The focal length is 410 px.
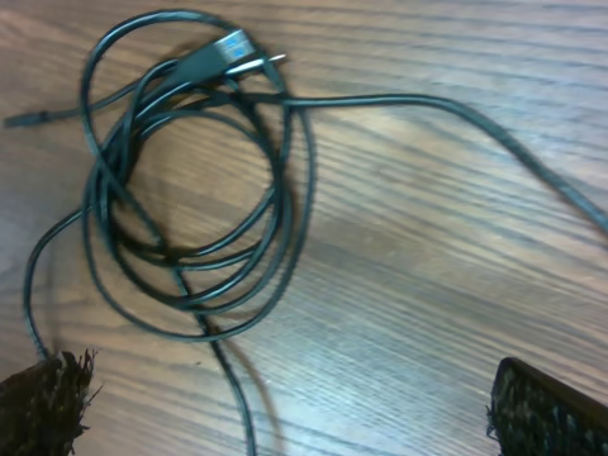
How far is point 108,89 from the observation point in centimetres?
24.1

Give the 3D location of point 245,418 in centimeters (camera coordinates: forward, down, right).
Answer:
(23.8, 11.1, -3.4)

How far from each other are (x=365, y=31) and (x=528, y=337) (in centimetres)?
16.4

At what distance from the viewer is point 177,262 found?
237 mm

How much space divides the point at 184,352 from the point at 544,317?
0.196 m

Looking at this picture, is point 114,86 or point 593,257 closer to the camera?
point 593,257

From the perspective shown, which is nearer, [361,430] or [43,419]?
[43,419]

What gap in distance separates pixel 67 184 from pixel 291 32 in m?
0.170

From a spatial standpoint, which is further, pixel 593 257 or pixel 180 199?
pixel 180 199

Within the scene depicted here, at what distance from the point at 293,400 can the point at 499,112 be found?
183 millimetres

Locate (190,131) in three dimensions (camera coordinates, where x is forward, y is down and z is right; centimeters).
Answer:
(22.9, -5.4, -6.4)

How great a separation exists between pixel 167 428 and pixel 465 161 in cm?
23.7

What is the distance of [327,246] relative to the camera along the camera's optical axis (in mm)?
215

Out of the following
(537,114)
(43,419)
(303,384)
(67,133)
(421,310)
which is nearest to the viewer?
(43,419)

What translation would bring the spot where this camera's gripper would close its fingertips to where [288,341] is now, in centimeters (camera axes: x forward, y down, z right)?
(13.3, 2.8, -0.7)

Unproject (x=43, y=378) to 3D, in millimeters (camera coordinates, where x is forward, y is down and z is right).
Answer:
(77, 29, -50)

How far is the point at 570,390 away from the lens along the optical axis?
0.077 metres

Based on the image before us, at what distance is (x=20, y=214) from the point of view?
0.273m

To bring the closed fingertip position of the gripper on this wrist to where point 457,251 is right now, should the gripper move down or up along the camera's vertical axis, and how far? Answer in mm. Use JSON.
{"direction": "up", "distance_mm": 23}

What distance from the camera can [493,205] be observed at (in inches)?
7.47

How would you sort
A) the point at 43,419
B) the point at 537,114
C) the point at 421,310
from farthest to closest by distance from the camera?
the point at 421,310, the point at 537,114, the point at 43,419

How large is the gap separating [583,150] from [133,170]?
0.231 metres

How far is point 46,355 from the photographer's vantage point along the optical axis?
0.920ft

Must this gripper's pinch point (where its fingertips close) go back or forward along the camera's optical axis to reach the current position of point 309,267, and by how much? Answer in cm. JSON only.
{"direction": "forward", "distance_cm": 12.4}

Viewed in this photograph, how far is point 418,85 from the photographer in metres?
0.192

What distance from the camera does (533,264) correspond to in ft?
0.617

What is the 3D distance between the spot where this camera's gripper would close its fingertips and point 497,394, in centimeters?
4.7
